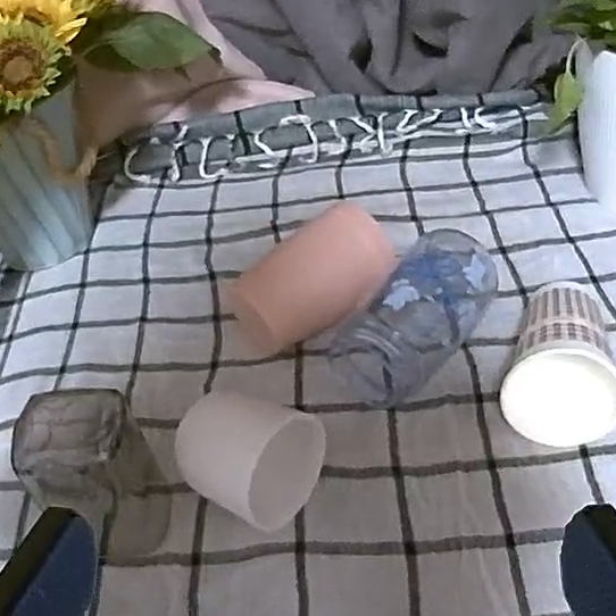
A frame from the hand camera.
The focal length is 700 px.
Prompt: If the photo is trimmed a little at a time from the bottom, which of the pink cup at (332, 266) or the frosted white cup at (250, 456) gets cut off first? Format: JSON
Response: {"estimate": "the frosted white cup"}

Prompt: If the photo were flipped upside down, which of the frosted white cup at (250, 456) or the pink cup at (332, 266) would end up nearer the bottom edge? Format: JSON
Response: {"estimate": "the pink cup"}

